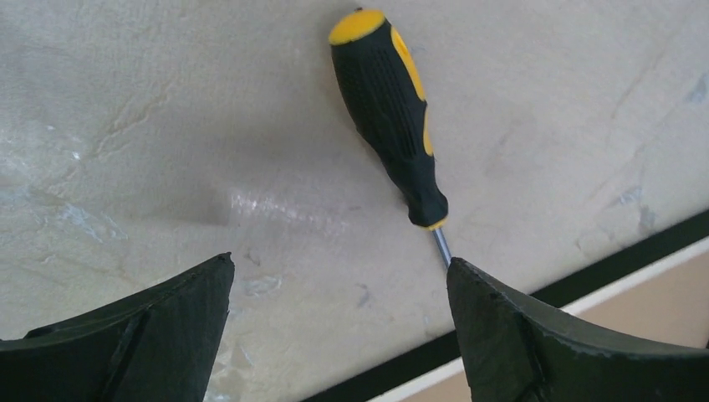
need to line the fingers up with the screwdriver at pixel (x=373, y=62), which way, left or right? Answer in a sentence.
The side of the gripper that the screwdriver at pixel (x=373, y=62) is on is the right.
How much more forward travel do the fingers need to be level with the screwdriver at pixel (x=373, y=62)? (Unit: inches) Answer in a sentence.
Only counting the approach direction, the screwdriver at pixel (x=373, y=62) is forward of the fingertip plane by 1.4 in.
